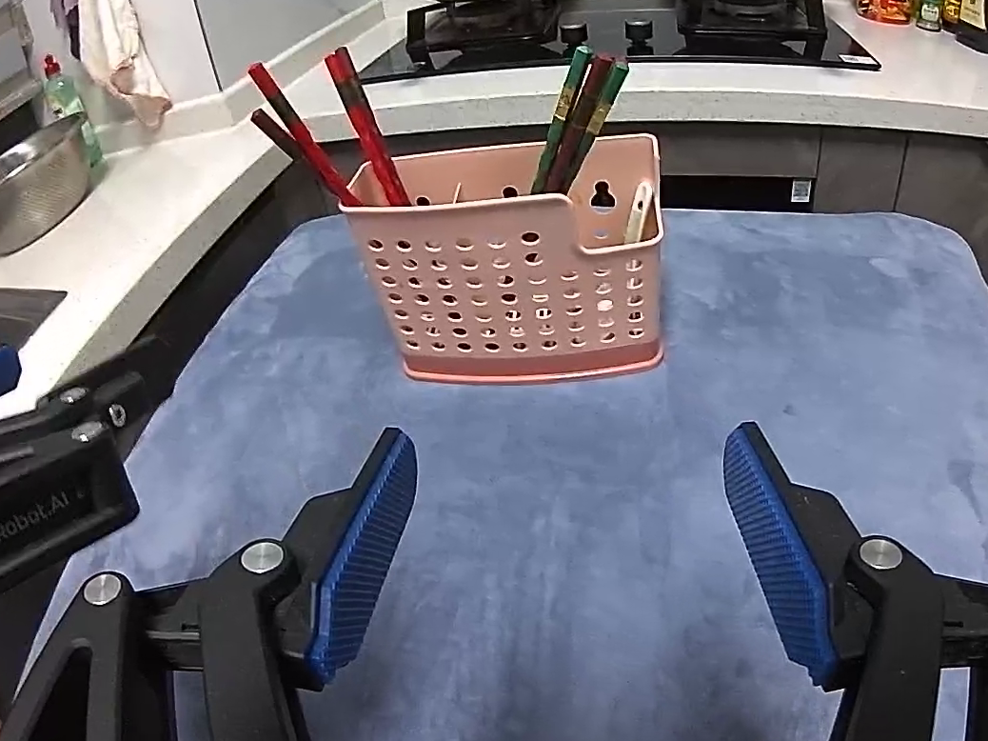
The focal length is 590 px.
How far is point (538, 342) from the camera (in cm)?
38.0
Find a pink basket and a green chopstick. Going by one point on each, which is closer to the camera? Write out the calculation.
Pink basket: pixel (495, 285), depth: about 34.8 cm
Green chopstick: pixel (579, 57), depth: about 26.0 cm
Depths: 26.0 < 34.8
Answer: green chopstick
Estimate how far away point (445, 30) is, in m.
0.893
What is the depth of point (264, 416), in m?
0.395
